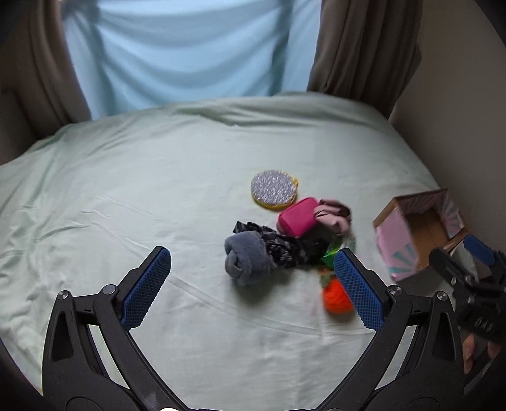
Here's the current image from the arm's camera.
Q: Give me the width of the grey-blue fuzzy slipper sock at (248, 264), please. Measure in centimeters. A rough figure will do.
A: Approximately 7 centimeters.
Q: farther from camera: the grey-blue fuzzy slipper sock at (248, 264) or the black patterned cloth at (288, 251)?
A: The black patterned cloth, I'd say.
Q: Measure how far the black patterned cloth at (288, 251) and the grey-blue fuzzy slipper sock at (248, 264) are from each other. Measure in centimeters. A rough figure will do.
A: Somewhere around 8 centimeters.
